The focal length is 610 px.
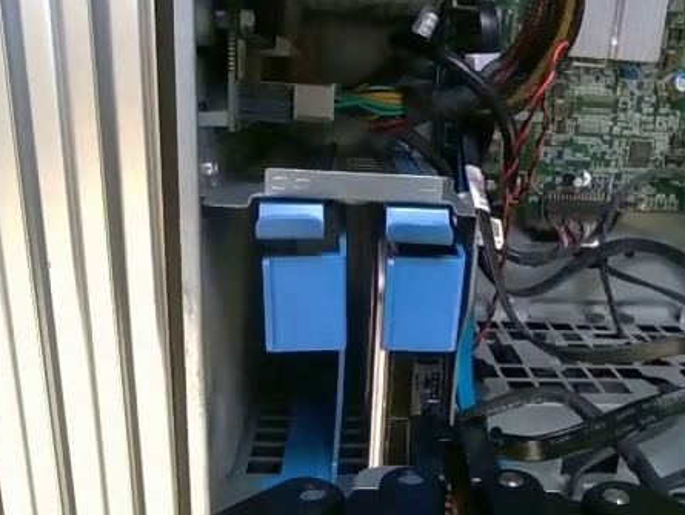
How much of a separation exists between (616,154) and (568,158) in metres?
0.02

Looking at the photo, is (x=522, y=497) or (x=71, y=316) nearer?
(x=522, y=497)

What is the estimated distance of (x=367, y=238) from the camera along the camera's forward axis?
17.2 centimetres

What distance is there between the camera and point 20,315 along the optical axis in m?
0.32

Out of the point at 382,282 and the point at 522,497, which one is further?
the point at 382,282

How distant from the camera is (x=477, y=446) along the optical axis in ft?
0.43

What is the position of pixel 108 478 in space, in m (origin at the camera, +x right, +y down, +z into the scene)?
(-0.127, 0.120, 0.342)

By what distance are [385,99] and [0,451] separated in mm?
277

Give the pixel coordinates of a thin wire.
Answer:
[627,414]

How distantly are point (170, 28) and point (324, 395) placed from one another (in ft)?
0.60

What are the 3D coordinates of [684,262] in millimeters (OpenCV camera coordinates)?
(183, 3, 311)

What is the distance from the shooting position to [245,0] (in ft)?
0.53

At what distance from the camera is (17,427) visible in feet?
1.09

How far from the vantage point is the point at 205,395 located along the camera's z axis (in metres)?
0.16

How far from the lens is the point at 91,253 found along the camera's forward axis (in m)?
0.31

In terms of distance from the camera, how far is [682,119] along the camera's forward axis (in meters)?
0.28

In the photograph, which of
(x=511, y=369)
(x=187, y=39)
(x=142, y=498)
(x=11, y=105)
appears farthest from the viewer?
(x=142, y=498)

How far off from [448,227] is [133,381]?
0.23m
